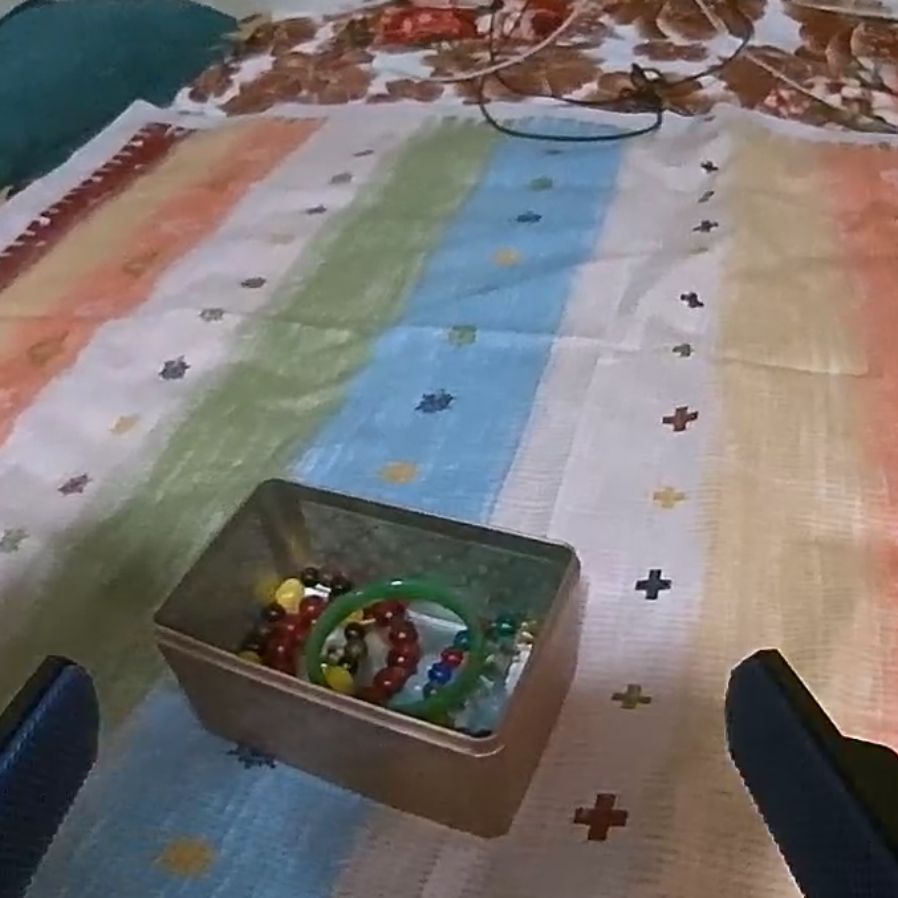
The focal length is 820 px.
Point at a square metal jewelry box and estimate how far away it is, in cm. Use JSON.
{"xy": [467, 783], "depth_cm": 25.3}
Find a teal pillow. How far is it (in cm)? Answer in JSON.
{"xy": [40, 81], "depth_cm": 87.3}
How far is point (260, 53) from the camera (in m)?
1.035
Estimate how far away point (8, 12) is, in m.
1.085
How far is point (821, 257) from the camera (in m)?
0.539
